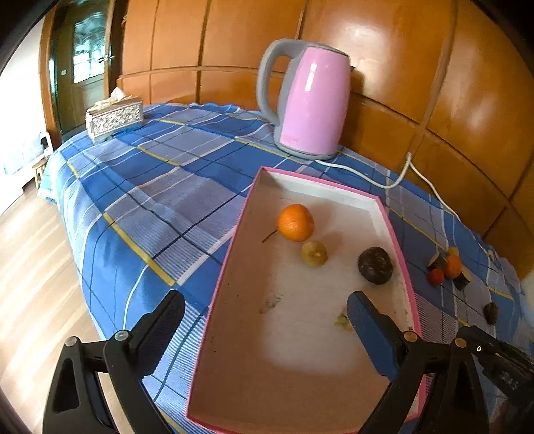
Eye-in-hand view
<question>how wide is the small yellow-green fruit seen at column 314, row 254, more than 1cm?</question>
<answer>Yes</answer>
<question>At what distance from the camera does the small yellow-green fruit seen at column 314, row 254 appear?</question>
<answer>Approximately 19.6cm</answer>
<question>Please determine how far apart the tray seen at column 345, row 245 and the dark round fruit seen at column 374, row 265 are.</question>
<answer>Approximately 5.2cm</answer>
